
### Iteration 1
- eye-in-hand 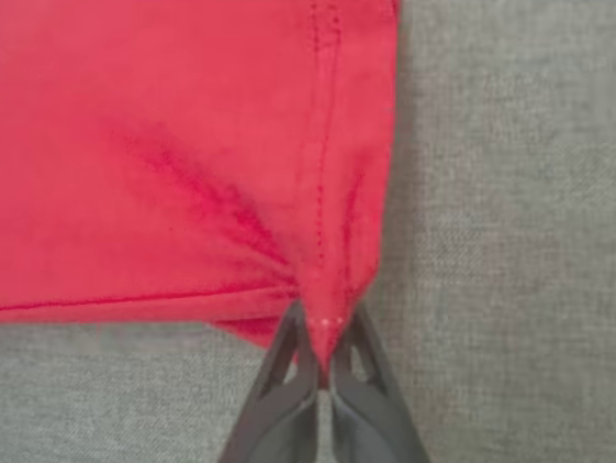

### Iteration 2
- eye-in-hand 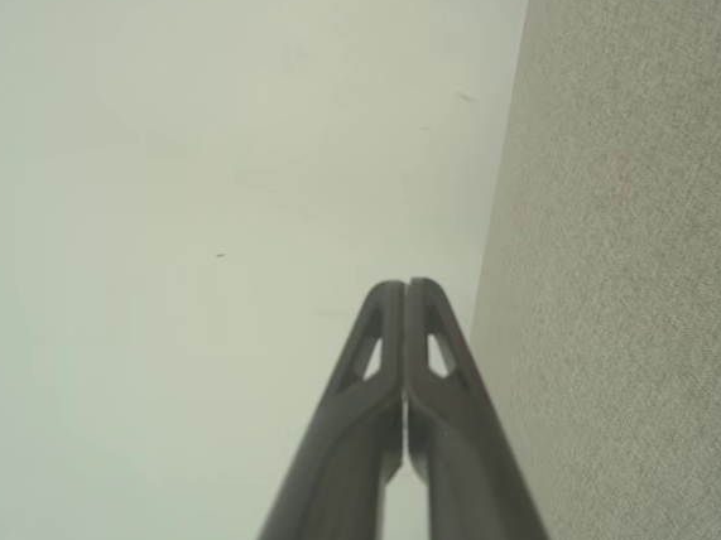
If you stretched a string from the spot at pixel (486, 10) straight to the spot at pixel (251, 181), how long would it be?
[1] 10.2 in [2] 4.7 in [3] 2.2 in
1
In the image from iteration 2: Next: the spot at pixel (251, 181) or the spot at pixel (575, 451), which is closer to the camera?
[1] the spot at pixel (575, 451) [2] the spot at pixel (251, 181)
1
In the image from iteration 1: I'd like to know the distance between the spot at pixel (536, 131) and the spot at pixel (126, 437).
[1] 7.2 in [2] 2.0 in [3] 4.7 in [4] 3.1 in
3
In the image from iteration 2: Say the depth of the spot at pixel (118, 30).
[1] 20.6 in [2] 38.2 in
1
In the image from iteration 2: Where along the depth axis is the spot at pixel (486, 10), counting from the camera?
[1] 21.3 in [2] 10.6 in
1
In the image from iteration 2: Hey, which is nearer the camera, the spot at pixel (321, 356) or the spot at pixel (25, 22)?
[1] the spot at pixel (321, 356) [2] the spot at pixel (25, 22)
2
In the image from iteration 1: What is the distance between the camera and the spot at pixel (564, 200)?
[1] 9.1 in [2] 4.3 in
2
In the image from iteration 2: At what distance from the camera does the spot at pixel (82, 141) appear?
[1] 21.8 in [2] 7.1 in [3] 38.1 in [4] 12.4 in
1
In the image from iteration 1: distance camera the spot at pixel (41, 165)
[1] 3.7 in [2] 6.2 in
2
